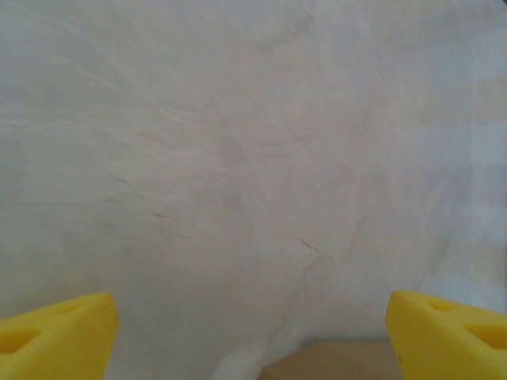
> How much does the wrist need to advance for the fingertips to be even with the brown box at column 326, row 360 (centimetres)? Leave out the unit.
4.4
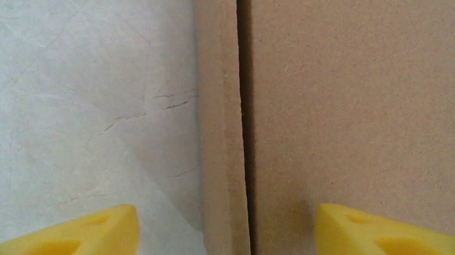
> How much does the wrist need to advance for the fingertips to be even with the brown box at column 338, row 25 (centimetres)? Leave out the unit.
3.4
